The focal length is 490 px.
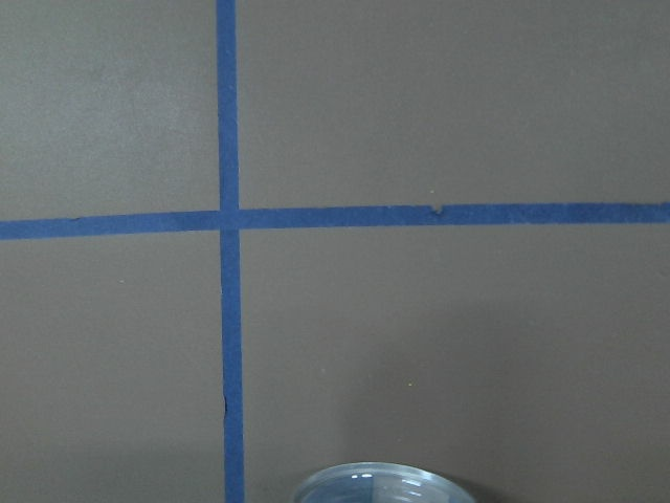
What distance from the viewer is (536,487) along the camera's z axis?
0.23m

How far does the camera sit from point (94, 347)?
0.832 ft

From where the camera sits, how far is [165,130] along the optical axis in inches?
9.80

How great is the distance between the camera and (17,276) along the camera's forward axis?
0.847ft

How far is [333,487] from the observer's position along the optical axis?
23.5 cm

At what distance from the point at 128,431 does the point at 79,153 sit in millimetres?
147

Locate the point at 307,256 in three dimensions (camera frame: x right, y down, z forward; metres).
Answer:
(-0.014, 0.001, 0.241)

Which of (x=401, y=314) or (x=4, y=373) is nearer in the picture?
(x=401, y=314)

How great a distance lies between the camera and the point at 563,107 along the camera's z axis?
22.8 cm

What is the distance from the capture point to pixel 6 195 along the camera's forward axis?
0.848 feet

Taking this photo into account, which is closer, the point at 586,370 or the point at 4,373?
the point at 586,370

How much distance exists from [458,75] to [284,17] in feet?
0.30

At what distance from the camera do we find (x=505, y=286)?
0.23 metres

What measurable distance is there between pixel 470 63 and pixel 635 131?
0.271 ft

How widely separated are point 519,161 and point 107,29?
0.721 ft

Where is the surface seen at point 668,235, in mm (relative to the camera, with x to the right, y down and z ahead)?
(154, -8, 223)

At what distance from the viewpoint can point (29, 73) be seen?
257mm

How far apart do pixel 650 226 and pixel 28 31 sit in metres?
0.33

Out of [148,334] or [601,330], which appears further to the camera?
[148,334]

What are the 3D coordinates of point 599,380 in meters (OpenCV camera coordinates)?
(0.123, 0.059, 0.226)

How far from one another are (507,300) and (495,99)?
96 millimetres
